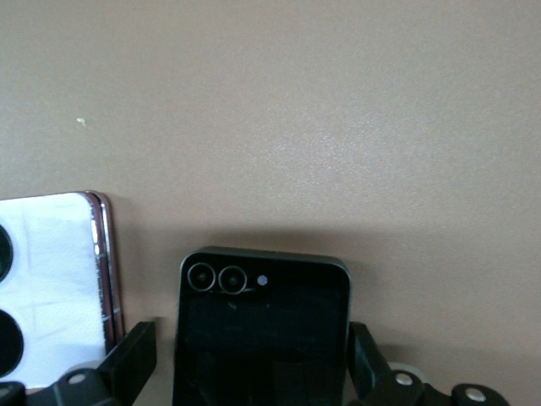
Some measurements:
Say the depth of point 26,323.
14 cm or so.
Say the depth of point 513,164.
14 cm or so.
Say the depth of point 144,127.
15 cm or so.
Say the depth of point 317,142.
15 cm or so.
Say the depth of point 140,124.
15 cm or so.
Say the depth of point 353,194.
14 cm or so.
